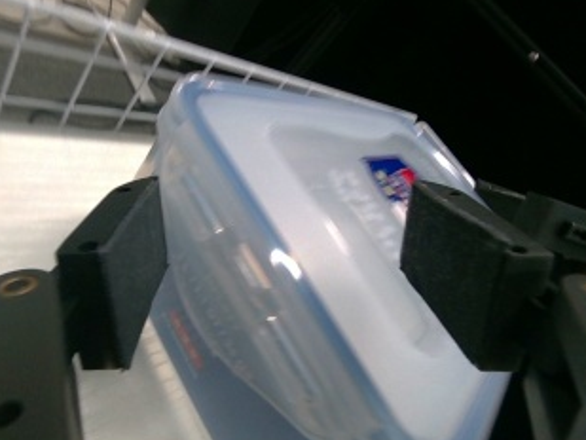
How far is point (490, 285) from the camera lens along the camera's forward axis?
0.08 metres

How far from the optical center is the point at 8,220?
305 millimetres

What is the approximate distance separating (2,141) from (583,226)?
43.3 centimetres

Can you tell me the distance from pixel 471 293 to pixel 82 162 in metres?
0.39

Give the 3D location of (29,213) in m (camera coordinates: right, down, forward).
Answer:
(-0.218, -0.005, 0.320)

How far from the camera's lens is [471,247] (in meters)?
0.09

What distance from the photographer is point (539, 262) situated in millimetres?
81

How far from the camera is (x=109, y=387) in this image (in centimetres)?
28.4

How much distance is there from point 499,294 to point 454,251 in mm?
16

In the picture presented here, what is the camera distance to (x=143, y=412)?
11.34 inches

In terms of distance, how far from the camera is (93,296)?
0.249ft

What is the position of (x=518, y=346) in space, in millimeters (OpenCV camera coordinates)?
(45, 25, 86)

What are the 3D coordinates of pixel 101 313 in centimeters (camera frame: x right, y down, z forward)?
(-3.7, 1.8, 7.7)

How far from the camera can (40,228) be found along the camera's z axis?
318 mm

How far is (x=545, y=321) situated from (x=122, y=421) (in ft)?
0.94

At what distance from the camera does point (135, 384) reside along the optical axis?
297 millimetres
